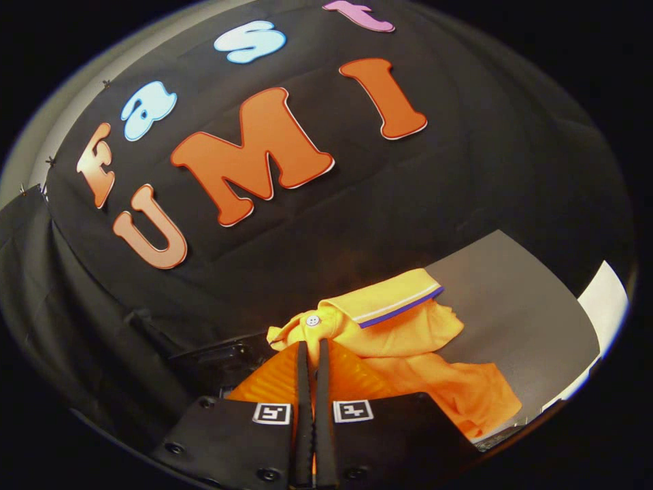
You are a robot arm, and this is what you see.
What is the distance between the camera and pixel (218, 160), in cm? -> Roughly 52.3cm.
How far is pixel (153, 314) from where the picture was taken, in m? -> About 0.744m from the camera.
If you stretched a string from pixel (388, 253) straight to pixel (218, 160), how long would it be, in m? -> 0.637m
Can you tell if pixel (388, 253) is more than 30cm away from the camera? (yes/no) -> Yes.
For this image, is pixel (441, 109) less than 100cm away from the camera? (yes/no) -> Yes.
